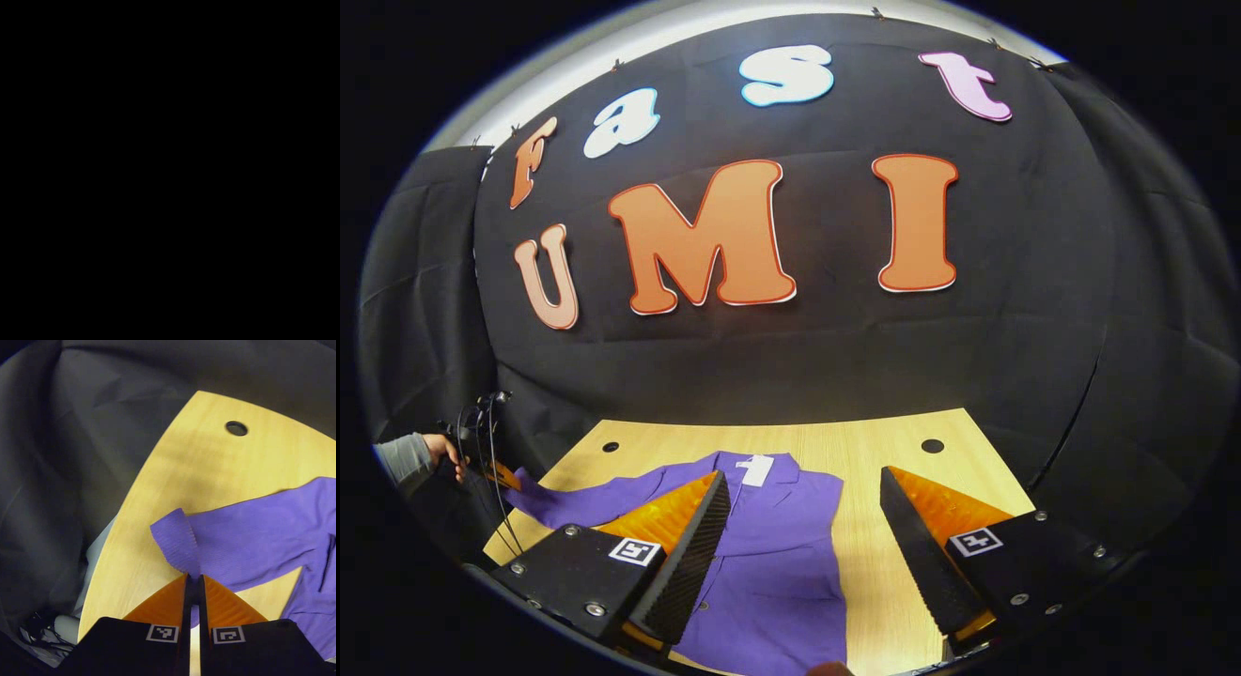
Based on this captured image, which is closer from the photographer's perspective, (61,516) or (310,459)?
(310,459)

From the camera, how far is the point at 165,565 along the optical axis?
0.268 meters

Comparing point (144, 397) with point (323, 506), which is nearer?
point (323, 506)

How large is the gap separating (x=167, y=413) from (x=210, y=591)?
0.621 m

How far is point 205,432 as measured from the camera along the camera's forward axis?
0.358 metres

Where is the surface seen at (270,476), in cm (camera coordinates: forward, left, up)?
(30.3, -20.0, 7.1)

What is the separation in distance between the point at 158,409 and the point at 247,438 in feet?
1.157

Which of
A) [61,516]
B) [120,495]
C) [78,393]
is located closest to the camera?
[78,393]

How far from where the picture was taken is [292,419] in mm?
355

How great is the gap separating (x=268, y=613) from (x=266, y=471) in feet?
1.019

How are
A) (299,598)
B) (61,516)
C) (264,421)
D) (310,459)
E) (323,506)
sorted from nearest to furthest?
(299,598), (323,506), (310,459), (264,421), (61,516)

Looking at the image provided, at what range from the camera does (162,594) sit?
11.0cm

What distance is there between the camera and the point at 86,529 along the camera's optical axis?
3.262 feet

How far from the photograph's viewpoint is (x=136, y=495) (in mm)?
320

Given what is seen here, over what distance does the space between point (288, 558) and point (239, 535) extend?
0.348 feet

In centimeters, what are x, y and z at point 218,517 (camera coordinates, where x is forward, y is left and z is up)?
(28.2, -8.3, -1.8)

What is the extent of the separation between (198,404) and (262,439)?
0.671 ft

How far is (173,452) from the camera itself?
1.132 feet

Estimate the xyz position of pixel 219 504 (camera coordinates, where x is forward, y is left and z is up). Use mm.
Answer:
(296, -88, 8)

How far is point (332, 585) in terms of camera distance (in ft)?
0.669

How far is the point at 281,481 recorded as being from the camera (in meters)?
0.297

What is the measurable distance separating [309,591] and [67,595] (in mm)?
955
